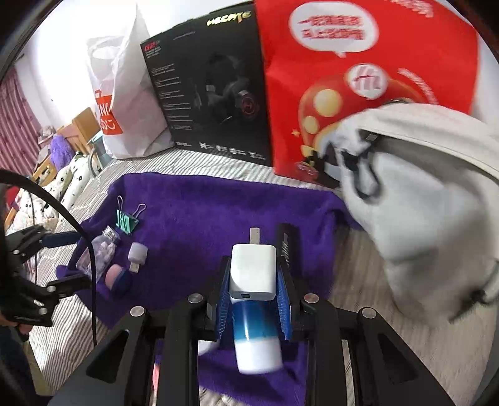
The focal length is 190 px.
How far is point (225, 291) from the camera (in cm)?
8.5
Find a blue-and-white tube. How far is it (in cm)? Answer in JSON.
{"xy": [254, 340], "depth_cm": 11.9}
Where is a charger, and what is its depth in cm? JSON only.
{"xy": [254, 269], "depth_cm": 10.1}
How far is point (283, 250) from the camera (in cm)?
18.6
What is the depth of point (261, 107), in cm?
21.2
